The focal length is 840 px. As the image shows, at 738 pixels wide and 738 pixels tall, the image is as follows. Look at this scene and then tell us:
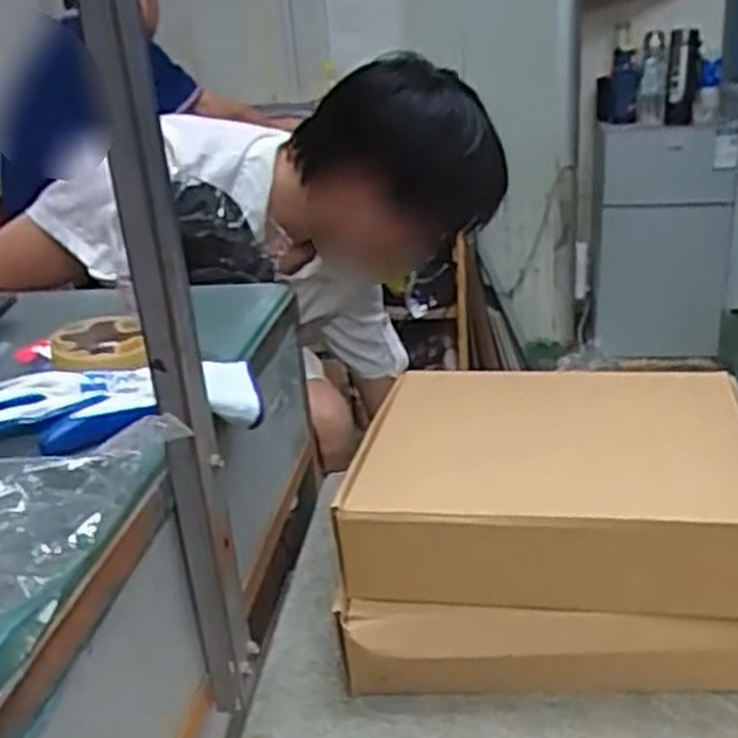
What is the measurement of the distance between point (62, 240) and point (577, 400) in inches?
24.90

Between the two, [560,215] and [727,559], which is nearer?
[727,559]

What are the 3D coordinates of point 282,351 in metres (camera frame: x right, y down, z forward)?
(-0.081, -0.016, 0.813)

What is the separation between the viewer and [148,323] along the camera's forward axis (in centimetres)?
50.5

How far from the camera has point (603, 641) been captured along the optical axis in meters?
0.605

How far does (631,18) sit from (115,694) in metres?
2.286

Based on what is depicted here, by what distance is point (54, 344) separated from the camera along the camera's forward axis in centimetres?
68.3

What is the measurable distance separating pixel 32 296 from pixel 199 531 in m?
0.459

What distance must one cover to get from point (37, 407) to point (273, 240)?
55.9 cm

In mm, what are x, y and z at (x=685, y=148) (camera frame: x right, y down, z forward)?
(853, -592, 2259)

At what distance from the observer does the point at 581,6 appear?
7.288ft

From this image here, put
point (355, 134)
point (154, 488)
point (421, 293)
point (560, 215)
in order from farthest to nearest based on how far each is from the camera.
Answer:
point (560, 215) → point (421, 293) → point (355, 134) → point (154, 488)

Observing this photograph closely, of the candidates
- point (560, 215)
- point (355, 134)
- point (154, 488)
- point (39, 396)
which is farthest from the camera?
point (560, 215)

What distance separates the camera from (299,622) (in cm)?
75.1

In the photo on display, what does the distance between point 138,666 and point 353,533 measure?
0.614 feet

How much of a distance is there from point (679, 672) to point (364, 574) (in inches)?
9.88

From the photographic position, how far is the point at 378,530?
2.046 feet

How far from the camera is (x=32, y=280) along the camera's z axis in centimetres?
104.5

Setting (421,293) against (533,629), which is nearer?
(533,629)

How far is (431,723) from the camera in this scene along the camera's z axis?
2.026 feet

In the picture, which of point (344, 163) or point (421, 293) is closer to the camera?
point (344, 163)

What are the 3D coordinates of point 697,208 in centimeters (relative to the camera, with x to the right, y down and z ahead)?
(91.8, -44.6, 232.6)

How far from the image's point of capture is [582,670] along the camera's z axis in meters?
0.618
